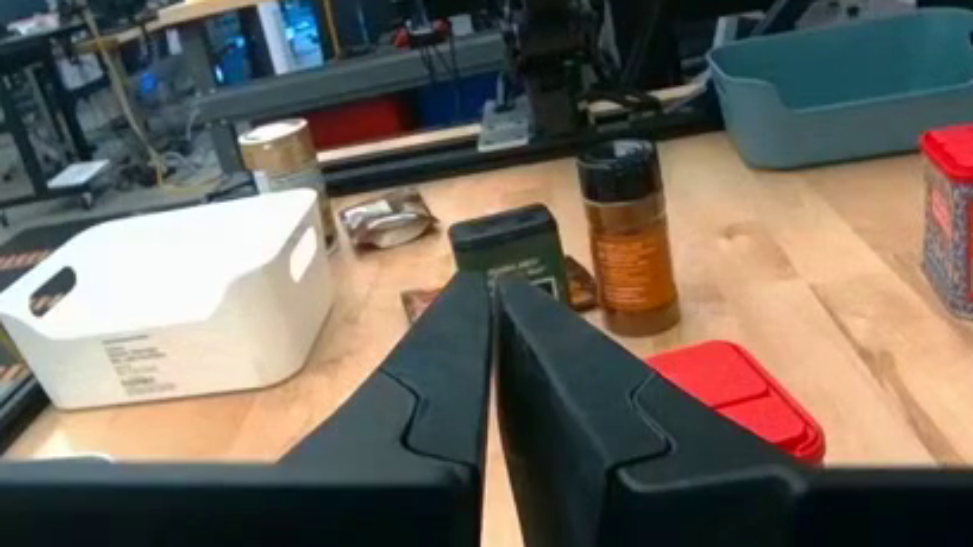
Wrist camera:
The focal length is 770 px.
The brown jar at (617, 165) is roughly 0.042 meters across.
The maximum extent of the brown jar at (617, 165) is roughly 0.112 meters.
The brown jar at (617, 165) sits 0.409 meters from the camera.
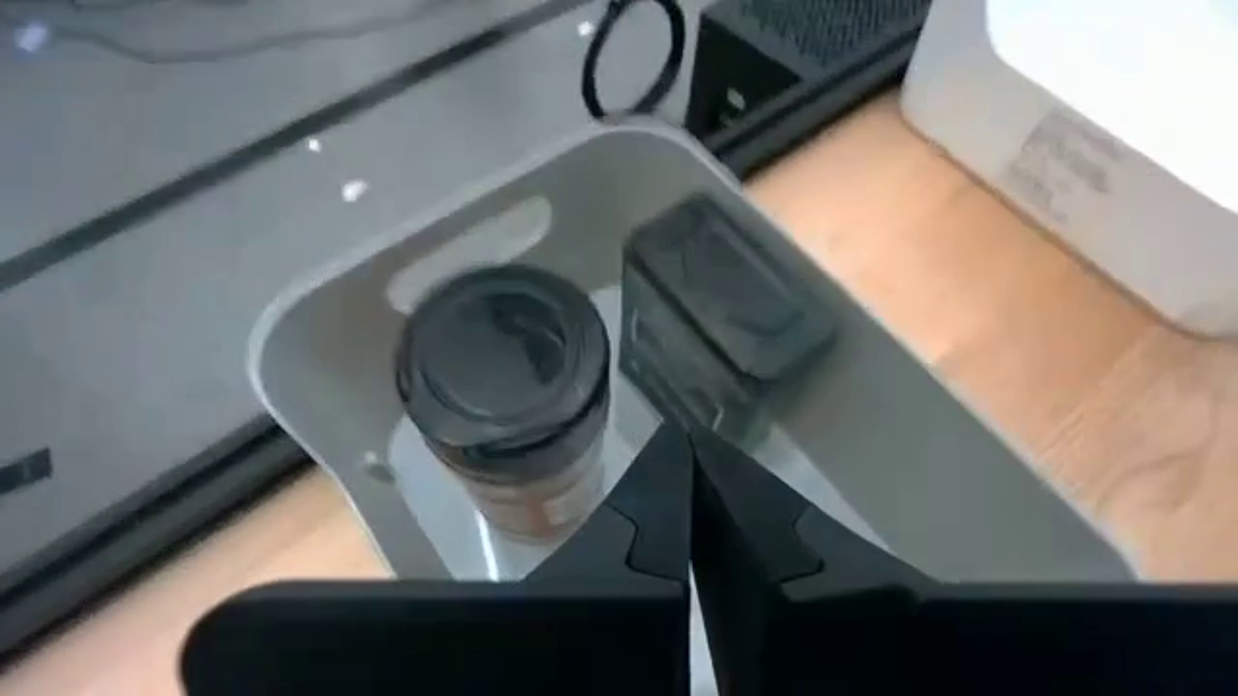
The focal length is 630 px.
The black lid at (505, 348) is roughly 0.040 meters across.
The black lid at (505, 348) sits 0.121 meters from the camera.
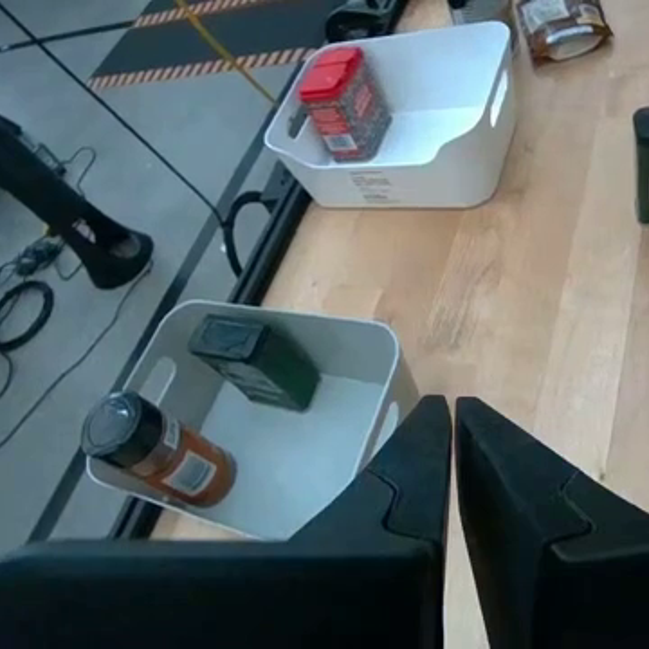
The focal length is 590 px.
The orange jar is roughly 0.041 meters across.
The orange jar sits 0.343 meters from the camera.
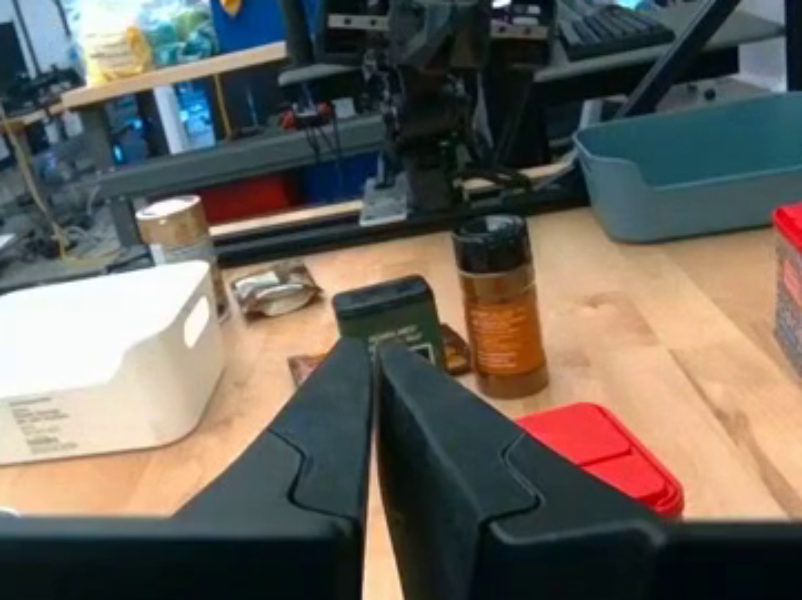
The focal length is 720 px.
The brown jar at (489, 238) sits 0.409 meters from the camera.
